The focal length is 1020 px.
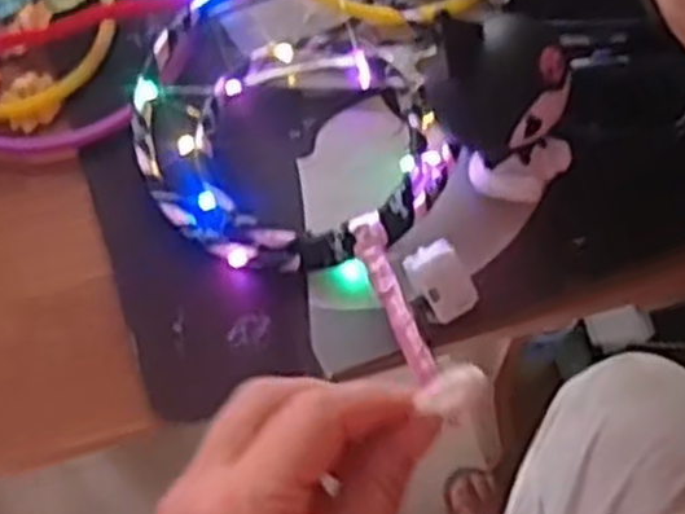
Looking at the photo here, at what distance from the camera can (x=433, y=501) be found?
1058mm

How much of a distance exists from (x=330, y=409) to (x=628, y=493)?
348 millimetres

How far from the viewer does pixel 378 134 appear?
1.356 ft

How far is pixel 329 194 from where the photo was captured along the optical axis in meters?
0.405

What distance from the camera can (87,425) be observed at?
0.376 meters

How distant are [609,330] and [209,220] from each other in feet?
1.729

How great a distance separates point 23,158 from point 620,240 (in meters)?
0.243

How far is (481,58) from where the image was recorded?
14.09 inches

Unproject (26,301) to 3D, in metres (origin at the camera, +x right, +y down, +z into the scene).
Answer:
(-0.120, 0.016, 0.395)

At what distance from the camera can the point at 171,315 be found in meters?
0.386

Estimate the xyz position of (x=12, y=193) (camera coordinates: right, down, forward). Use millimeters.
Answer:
(-129, -26, 406)

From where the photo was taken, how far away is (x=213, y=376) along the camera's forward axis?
381mm

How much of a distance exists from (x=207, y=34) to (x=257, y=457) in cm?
19.5

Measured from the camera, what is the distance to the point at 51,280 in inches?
15.64

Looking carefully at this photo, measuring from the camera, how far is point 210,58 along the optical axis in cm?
41.6

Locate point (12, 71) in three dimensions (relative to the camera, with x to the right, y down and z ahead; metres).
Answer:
(-0.136, -0.077, 0.424)
